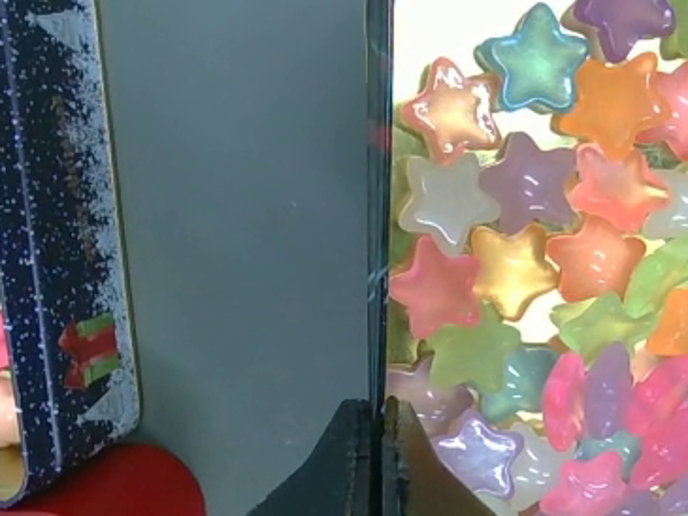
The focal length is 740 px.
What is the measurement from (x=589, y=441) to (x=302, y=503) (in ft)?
0.308

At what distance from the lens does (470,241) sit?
0.527ft

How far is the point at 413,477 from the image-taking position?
0.099 m

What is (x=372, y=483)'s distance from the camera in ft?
0.322

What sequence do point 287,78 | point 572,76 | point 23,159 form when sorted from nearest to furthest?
point 572,76, point 23,159, point 287,78

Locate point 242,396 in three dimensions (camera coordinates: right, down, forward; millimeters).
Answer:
(-33, 45, 237)

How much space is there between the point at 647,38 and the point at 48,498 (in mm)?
193

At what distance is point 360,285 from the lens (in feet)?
0.725

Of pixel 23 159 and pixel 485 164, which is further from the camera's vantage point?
pixel 23 159

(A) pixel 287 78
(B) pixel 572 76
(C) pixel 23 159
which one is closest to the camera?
(B) pixel 572 76

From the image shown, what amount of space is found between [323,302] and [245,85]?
0.223 feet

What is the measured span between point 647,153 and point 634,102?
11 mm

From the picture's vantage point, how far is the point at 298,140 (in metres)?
0.221

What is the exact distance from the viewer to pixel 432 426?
16.2 centimetres

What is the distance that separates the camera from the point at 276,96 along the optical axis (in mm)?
221

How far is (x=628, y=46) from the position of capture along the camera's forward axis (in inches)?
6.10

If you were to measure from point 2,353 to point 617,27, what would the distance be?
0.203 meters

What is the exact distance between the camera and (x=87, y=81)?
228 mm

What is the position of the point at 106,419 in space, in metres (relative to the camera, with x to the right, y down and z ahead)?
(-0.073, 0.050, 0.227)

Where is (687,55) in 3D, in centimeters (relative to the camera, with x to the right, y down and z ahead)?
(7.2, -4.2, 15.5)

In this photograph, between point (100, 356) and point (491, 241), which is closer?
point (491, 241)

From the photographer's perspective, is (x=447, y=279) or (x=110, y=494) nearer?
(x=447, y=279)

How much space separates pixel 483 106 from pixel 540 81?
13 mm
